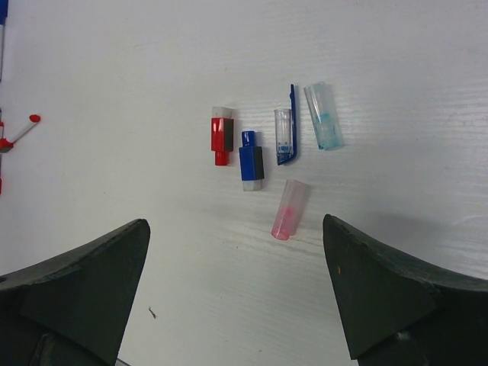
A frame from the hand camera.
1. Relative to the hand, does the pink cap at 295,194 fall on the left or right?
Right.
2. I want to know how far the pink cap at 295,194 is from the camera. [mm]
189 mm.
